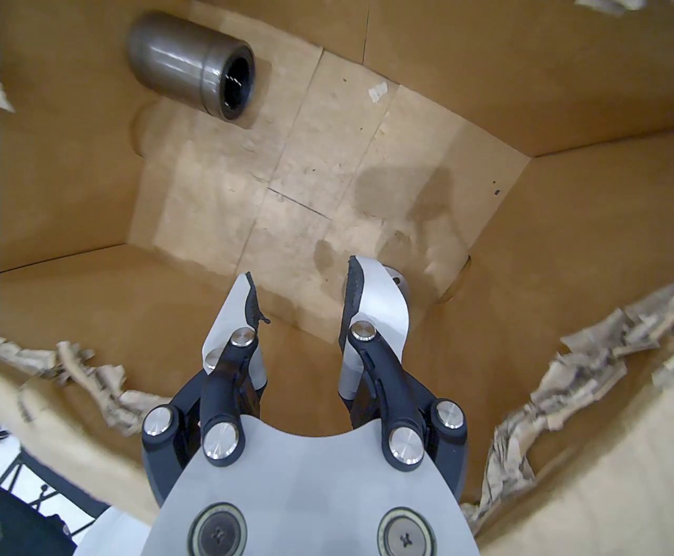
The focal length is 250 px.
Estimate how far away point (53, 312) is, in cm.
15.0
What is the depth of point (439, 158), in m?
0.199
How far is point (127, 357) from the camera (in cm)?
14.9
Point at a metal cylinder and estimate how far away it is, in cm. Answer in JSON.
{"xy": [204, 68], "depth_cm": 15.3}
